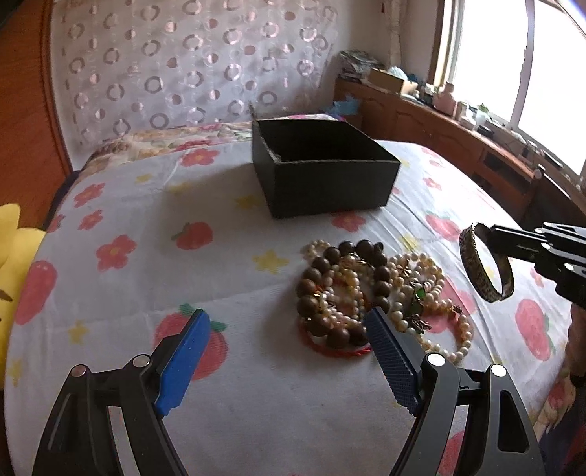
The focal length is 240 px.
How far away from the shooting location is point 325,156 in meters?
0.306

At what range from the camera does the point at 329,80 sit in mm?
1832

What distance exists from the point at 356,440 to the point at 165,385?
0.103 m

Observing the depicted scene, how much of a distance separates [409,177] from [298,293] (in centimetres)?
26.5

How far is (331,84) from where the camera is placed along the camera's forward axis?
6.108 ft

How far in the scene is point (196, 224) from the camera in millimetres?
205

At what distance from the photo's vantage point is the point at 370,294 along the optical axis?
6.24 inches

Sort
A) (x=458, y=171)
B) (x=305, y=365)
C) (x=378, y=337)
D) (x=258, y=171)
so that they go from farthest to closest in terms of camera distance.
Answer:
(x=458, y=171)
(x=258, y=171)
(x=305, y=365)
(x=378, y=337)

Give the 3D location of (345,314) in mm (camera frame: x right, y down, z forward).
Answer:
(34, 49, 149)

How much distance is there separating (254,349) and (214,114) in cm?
201.3

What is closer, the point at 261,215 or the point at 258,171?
the point at 261,215

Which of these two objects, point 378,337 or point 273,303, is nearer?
point 378,337

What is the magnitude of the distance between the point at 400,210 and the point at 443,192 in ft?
0.389

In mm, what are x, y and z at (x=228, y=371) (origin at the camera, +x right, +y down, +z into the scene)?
(-36, 75, 118)

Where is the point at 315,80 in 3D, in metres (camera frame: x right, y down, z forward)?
(0.200, -1.378, 1.783)

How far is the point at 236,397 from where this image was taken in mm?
107

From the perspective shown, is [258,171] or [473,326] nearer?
[473,326]

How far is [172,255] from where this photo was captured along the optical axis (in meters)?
0.176

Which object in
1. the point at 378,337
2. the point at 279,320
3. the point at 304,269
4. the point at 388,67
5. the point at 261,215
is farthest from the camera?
the point at 388,67

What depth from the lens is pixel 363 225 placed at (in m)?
0.222

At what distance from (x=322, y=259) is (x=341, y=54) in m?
2.290

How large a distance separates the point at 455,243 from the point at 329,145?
197 millimetres

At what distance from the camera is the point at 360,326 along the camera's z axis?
5.38 inches
